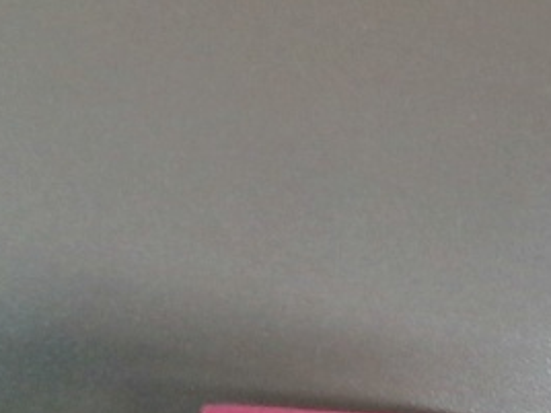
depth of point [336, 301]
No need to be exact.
19 cm.

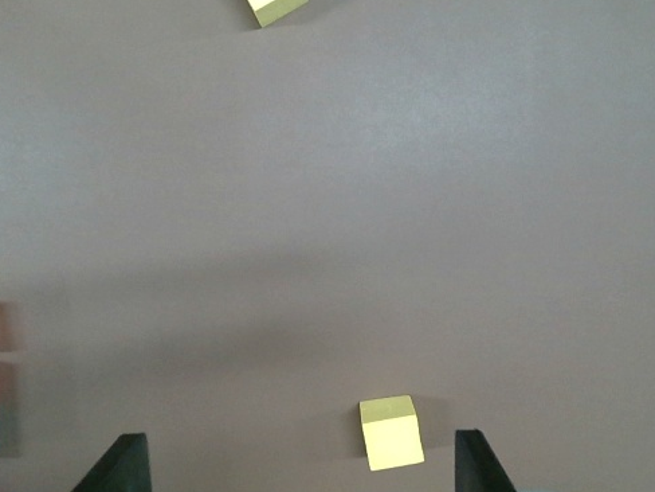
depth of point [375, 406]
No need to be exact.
62 cm.

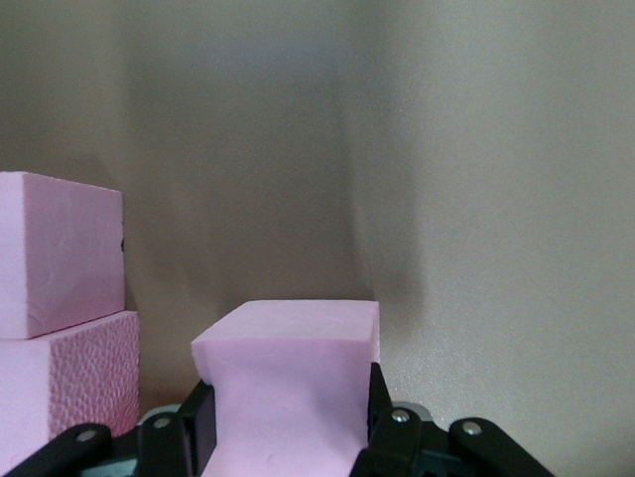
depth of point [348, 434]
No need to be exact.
13 cm.

